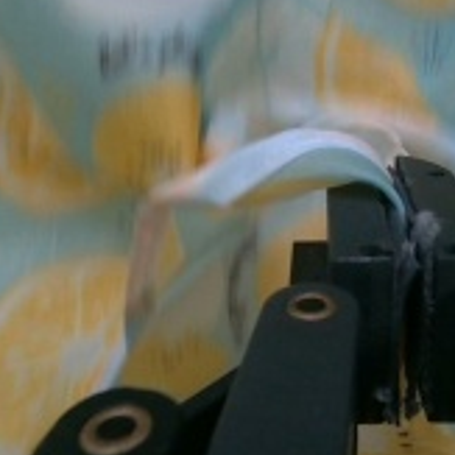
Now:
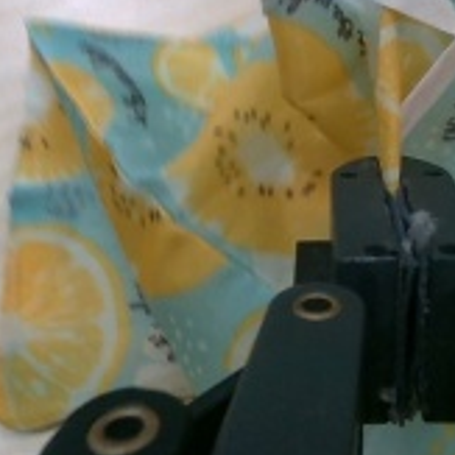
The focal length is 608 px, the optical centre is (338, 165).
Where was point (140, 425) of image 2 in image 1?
on the gripper
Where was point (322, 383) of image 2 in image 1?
on the gripper
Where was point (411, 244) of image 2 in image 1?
on the gripper
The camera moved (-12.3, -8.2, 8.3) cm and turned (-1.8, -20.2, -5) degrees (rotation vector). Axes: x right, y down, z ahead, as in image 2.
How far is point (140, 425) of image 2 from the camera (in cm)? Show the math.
Same point in image 1: it moves with the camera, so can't triangulate
Depth ~ 5.9 cm
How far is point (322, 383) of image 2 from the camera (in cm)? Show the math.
Same point in image 1: it moves with the camera, so can't triangulate
Depth ~ 5.9 cm
